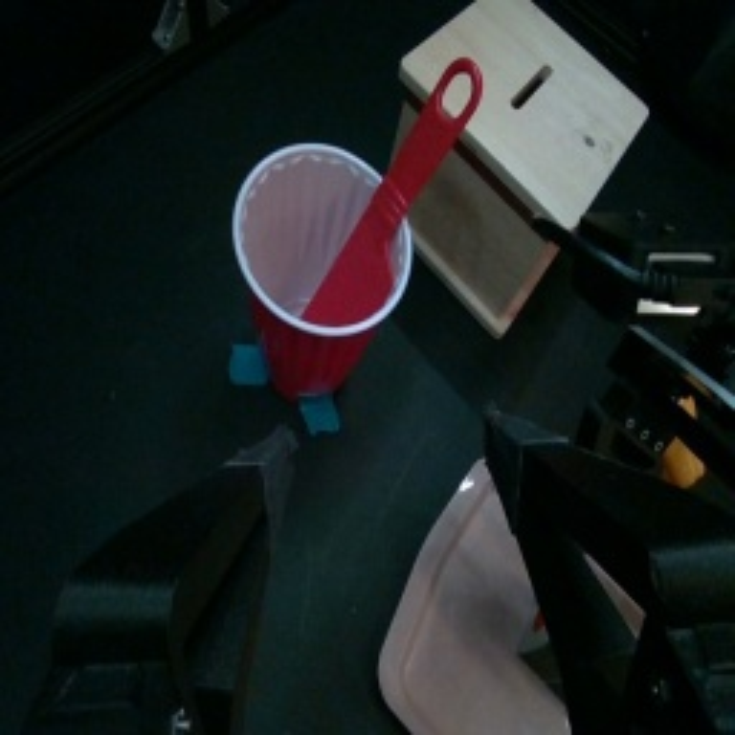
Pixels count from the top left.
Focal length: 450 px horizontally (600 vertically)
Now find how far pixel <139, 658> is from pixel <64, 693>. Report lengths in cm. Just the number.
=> 1.2
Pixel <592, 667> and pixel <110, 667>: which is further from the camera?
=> pixel <592, 667>
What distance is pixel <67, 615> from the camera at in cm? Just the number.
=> 7.0
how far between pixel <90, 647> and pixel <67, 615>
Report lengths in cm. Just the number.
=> 0.6
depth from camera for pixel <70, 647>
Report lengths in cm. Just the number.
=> 6.9
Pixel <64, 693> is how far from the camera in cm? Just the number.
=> 6.9
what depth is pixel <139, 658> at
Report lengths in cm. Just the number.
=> 6.9
